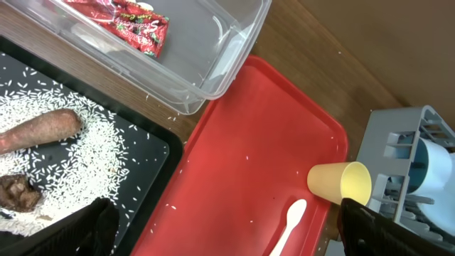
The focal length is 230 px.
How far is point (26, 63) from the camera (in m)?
0.27
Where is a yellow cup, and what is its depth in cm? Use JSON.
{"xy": [338, 180], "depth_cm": 36.0}
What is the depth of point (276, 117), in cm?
41.3
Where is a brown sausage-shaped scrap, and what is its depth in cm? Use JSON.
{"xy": [57, 124], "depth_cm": 24.7}
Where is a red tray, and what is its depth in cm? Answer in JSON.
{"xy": [266, 134], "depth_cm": 40.1}
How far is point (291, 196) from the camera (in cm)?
41.3
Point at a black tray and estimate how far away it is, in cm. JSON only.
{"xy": [149, 175], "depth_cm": 31.4}
